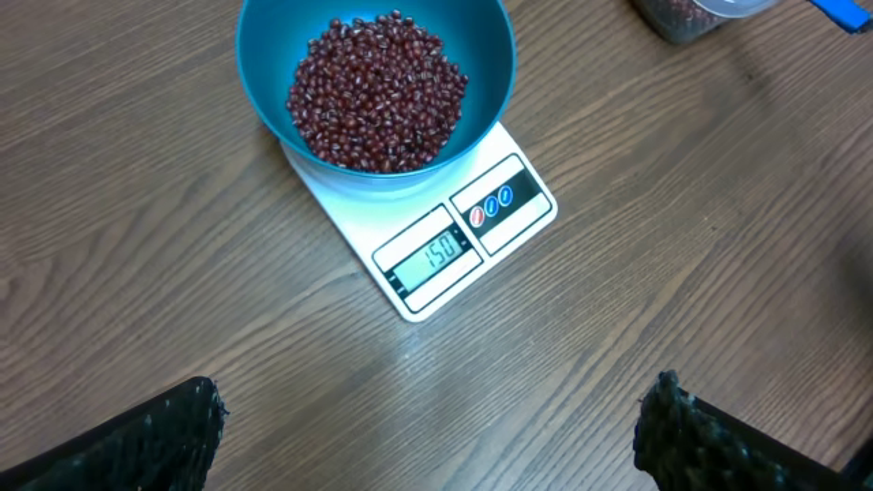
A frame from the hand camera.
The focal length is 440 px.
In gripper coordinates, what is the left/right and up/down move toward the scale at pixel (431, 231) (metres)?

left: 0.005 m, then down: 0.063 m

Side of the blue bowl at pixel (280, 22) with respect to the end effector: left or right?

left

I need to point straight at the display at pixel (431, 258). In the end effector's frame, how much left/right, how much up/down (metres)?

left: 0.005 m, then down: 0.081 m

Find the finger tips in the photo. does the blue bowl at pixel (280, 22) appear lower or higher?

higher

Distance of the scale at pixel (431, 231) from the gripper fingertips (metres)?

roughly 0.241 m

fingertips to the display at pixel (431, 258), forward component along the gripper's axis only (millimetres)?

roughly 222 mm

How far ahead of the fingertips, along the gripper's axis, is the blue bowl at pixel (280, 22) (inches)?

roughly 9.8 in

